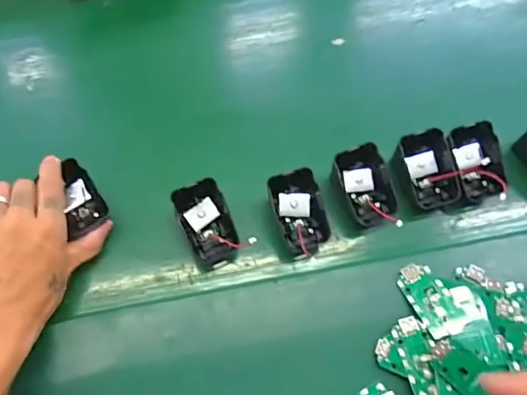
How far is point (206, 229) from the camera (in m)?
0.39
